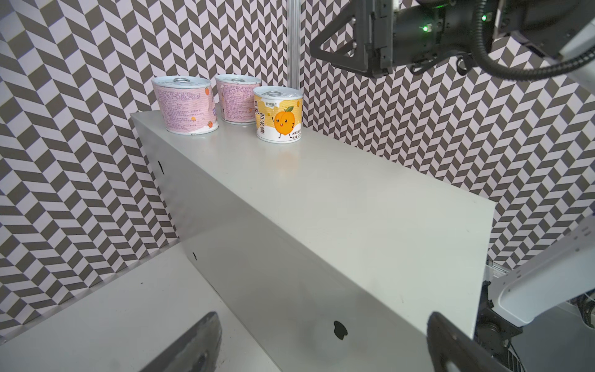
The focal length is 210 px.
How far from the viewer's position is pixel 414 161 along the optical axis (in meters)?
0.67

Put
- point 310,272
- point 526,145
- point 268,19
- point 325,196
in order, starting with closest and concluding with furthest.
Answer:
point 310,272 < point 325,196 < point 526,145 < point 268,19

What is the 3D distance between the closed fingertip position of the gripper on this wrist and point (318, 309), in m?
0.11

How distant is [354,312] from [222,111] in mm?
366

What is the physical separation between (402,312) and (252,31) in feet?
2.46

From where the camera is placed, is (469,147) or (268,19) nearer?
(469,147)

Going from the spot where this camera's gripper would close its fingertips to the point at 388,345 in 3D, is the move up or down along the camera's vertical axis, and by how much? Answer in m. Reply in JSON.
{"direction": "down", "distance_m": 0.046}

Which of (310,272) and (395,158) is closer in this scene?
(310,272)

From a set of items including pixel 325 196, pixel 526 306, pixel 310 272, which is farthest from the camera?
pixel 526 306

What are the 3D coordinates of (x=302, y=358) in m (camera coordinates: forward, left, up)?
(0.284, 0.024, -0.199)

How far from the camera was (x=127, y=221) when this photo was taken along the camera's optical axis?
506 millimetres

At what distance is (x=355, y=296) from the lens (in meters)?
0.15

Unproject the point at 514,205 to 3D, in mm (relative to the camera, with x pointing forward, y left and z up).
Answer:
(573, -539, -2)

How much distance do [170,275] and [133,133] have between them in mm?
320

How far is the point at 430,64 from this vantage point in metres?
0.27

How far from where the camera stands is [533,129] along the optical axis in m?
0.49

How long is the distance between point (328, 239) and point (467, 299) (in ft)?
0.35

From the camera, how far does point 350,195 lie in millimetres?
230

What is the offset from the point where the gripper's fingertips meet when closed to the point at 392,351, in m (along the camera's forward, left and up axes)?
(0.057, -0.053, -0.051)

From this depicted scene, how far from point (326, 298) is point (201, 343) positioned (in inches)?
4.62

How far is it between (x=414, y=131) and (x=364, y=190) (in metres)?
0.50

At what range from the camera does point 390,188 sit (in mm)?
249

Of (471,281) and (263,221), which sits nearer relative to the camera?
(471,281)

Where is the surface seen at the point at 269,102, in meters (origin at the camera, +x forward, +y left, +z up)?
(0.300, 0.072, 0.136)

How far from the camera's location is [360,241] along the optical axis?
179 millimetres

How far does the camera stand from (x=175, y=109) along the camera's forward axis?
29.2 cm

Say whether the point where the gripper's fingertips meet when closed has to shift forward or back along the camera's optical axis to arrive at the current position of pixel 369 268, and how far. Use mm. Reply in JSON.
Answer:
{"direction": "forward", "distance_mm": 64}
